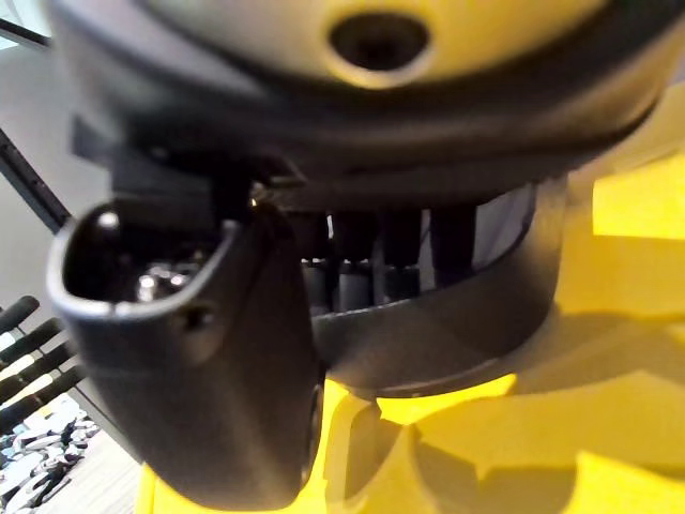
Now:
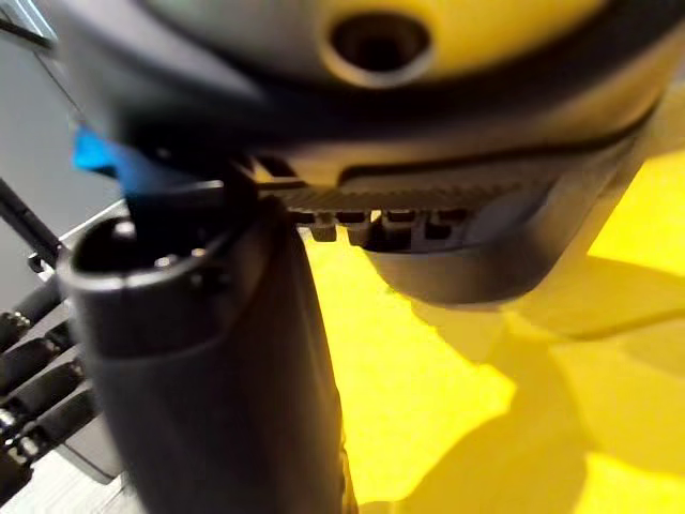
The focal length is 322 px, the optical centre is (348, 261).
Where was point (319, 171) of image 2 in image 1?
moved
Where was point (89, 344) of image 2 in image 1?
on the gripper
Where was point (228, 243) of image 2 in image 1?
on the gripper
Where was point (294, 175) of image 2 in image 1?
on the gripper
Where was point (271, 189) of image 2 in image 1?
on the gripper
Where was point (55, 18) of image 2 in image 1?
on the gripper
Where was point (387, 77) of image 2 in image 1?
moved
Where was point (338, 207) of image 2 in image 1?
on the gripper
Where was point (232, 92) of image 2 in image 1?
on the gripper
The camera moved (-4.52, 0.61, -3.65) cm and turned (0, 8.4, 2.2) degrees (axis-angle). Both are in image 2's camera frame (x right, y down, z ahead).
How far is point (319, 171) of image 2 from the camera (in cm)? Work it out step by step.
In image 1: it moved, so can't triangulate
Depth ≈ 5.7 cm
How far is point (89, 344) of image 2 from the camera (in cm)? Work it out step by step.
In image 1: it moves with the camera, so can't triangulate
Depth ≈ 4.5 cm
